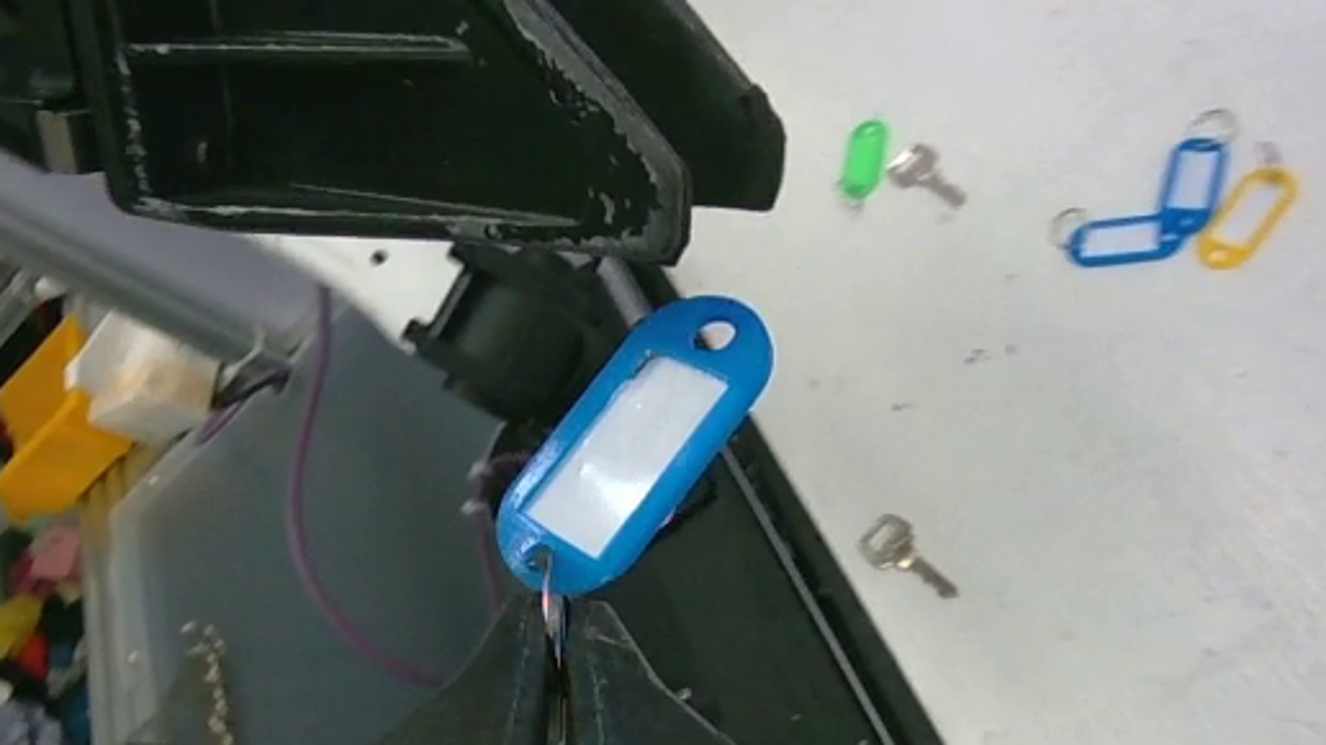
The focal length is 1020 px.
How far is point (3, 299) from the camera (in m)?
1.242
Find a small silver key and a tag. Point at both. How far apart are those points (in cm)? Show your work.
Small silver key: pixel (910, 170), depth ≈ 54.0 cm
Tag: pixel (654, 417), depth ≈ 13.6 cm
Difference in the image plane ≈ 23.3 cm
Depth difference = 54.0 - 13.6 = 40.4 cm
Total distance = √(difference in the image plane² + depth difference²) = √(23.3² + 40.4²) = 46.6 cm
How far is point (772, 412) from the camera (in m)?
0.546
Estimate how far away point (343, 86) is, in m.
0.142
